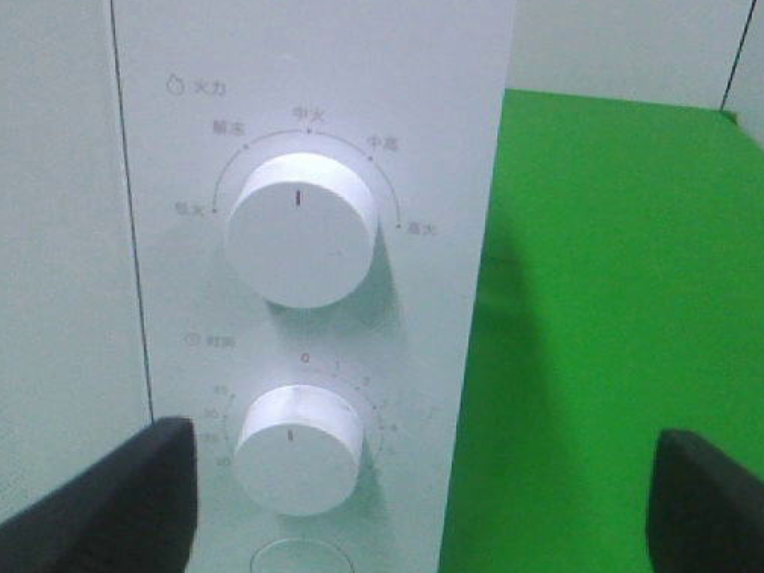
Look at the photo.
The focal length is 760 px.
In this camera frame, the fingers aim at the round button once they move down.
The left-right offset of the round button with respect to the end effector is 42 millimetres left.
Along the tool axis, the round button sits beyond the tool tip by 103 millimetres.
